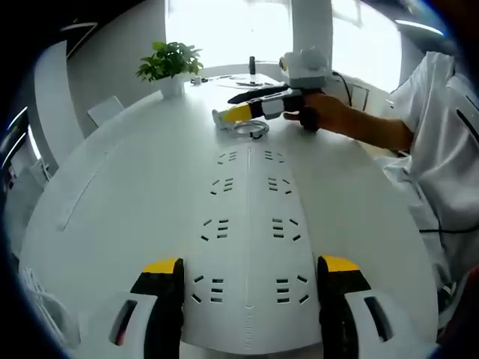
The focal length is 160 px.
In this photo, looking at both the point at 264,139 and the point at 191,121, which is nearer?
the point at 264,139

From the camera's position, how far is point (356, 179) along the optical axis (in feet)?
0.61

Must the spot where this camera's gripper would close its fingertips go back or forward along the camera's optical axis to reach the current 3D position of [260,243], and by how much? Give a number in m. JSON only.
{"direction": "back", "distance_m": 0.024}

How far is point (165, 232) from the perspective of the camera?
0.14m

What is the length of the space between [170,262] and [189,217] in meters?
0.07

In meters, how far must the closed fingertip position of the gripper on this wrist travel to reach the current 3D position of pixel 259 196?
0.05

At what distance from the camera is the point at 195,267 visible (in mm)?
89

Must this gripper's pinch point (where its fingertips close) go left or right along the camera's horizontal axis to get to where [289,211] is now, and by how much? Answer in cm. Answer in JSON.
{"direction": "right", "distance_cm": 3.7}

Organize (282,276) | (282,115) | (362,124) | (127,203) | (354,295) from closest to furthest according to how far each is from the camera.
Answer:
(354,295)
(282,276)
(127,203)
(362,124)
(282,115)

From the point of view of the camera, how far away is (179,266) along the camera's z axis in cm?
8.8

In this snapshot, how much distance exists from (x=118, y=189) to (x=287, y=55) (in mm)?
343

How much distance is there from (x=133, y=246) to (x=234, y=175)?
0.439 feet

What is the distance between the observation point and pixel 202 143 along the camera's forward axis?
0.26 metres

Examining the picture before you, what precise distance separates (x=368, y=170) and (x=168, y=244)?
28.8cm

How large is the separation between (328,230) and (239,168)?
0.358 ft

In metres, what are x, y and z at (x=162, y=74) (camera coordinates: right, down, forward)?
(-0.432, -0.568, 0.567)

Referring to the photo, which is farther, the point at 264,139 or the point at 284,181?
the point at 264,139

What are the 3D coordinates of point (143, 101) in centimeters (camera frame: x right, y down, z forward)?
(-76.3, -62.9, 85.1)

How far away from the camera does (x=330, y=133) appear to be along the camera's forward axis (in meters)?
0.28

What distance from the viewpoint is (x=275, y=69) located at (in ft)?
5.68

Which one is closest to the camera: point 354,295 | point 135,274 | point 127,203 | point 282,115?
point 354,295

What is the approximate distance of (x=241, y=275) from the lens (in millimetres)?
83

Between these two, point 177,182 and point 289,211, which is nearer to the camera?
point 289,211

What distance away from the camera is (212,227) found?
0.365 ft

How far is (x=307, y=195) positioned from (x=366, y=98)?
7.461ft

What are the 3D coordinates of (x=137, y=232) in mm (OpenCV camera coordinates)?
(-122, 51, 140)

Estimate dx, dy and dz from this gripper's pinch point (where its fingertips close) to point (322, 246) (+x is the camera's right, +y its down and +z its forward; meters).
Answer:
(0.071, 0.003, 0.002)
